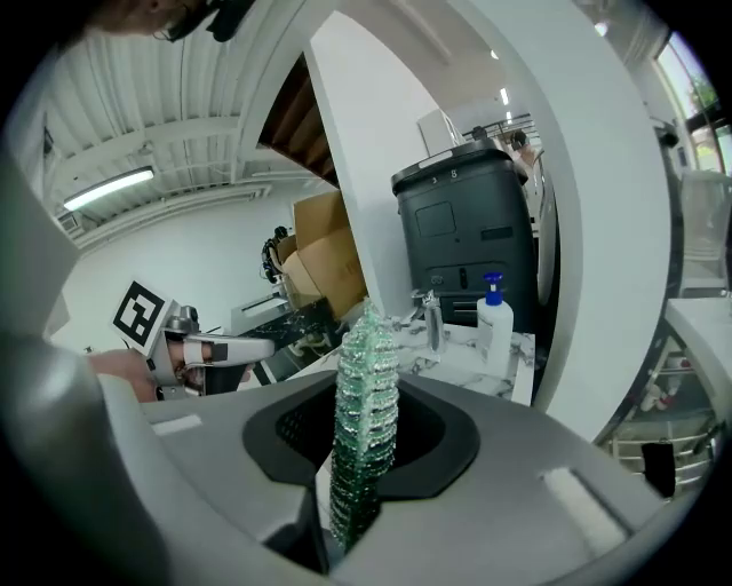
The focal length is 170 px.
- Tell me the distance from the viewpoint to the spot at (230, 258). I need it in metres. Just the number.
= 2.485
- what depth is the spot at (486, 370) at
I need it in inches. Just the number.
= 11.5
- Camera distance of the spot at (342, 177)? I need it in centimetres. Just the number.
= 81.5
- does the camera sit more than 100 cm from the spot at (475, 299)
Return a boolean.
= false
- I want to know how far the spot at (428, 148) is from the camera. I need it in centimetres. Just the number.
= 139.0
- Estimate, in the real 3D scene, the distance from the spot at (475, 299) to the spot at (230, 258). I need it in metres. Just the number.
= 3.390
